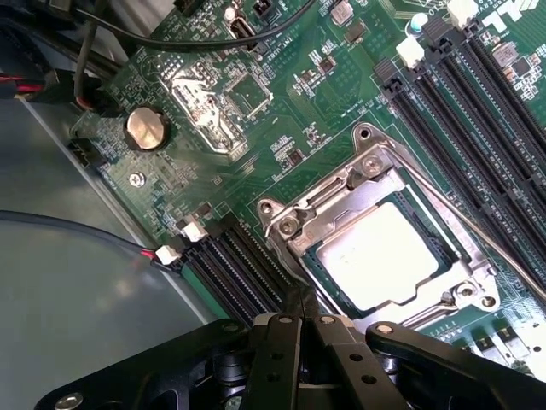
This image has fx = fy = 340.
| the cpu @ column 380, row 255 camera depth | 15.0 centimeters |
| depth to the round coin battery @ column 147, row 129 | 16.2 centimeters |
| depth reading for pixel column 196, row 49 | 12.9 centimeters |
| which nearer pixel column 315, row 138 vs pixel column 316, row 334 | Pixel column 316, row 334 |
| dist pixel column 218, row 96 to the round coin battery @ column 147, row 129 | 3.9 centimeters |
